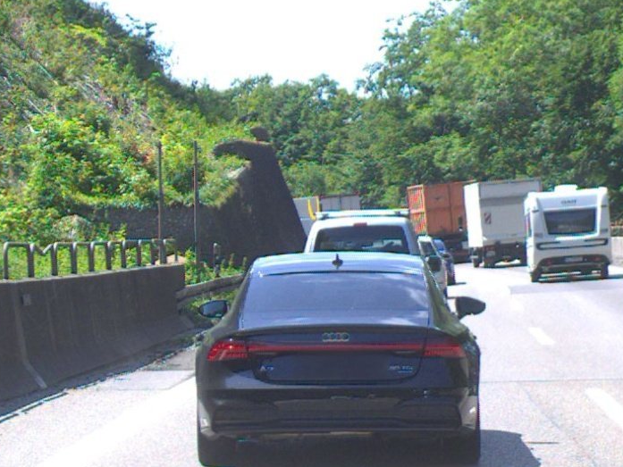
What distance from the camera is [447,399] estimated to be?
1906cm

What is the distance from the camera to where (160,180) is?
2652 inches

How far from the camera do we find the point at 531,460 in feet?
70.1

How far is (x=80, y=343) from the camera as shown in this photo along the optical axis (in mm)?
34388

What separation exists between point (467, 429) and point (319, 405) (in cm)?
94

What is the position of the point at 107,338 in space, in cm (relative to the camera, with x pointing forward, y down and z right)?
(3656, 125, -243)

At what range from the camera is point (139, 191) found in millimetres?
69044

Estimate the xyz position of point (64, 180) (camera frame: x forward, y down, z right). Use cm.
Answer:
(6201, -107, -500)

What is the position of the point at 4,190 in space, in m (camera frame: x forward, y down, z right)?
(62.04, -0.87, -6.22)

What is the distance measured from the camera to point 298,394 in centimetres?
1908

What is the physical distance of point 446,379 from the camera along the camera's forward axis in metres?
19.2

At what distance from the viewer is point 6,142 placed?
68405mm

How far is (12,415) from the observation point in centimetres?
2720
